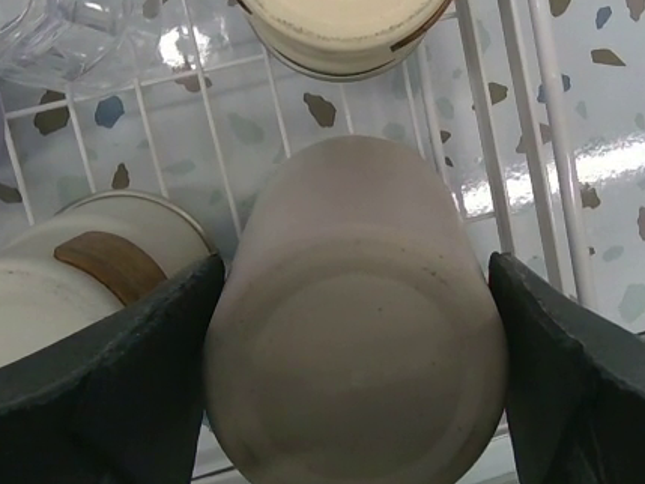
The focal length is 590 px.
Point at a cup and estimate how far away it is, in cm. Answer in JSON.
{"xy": [355, 358], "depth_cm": 11.3}
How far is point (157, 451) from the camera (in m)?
0.10
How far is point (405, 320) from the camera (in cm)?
11.3
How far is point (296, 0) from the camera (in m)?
0.15
